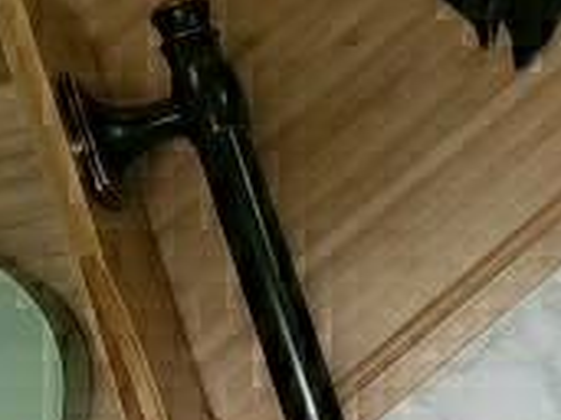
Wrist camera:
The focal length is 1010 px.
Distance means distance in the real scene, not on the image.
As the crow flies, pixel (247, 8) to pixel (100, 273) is 0.164 meters.
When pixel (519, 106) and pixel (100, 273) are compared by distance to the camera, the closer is pixel (100, 273).
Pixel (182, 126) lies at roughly 0.393 meters from the camera.
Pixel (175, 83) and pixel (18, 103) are 0.097 meters apart.
